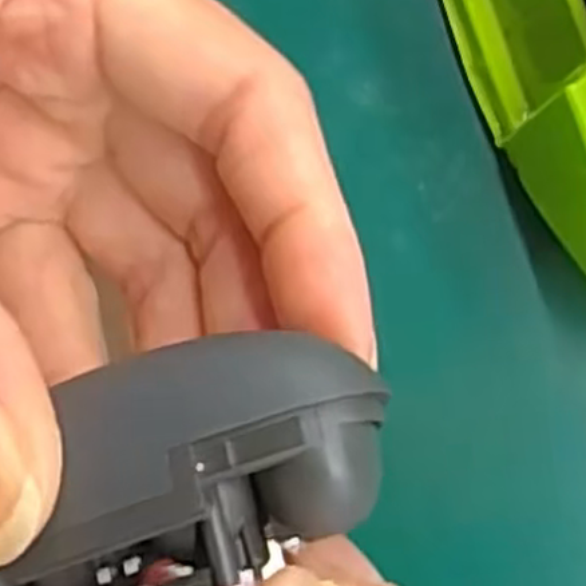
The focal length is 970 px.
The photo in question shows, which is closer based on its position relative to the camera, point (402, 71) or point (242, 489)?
point (242, 489)

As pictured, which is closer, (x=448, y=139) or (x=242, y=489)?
(x=242, y=489)

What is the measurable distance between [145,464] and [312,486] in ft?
0.064

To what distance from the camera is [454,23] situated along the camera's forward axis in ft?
0.645

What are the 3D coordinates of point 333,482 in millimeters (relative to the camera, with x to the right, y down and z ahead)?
(5, 22, 116)

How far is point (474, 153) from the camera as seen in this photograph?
0.635 feet

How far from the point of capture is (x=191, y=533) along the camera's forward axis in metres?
0.118

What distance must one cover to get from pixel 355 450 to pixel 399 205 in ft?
0.290

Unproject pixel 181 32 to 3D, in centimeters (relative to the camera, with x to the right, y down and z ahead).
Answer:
(-1.6, -3.7, 13.7)

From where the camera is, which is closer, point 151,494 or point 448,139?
point 151,494

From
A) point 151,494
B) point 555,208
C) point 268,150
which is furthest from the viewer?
point 555,208

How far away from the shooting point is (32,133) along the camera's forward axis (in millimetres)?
159

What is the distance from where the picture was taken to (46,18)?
0.137 meters

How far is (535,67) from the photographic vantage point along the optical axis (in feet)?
0.616

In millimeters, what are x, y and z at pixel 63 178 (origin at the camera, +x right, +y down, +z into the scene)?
(-38, -19, 163)

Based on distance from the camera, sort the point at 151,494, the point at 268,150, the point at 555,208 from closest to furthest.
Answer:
the point at 151,494
the point at 268,150
the point at 555,208

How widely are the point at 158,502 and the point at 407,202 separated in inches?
3.93

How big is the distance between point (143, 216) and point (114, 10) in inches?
1.48

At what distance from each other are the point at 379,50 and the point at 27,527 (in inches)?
4.98

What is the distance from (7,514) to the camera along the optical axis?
110 millimetres

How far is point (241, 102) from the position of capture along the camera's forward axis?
138 millimetres

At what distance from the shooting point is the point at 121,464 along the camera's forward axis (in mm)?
117
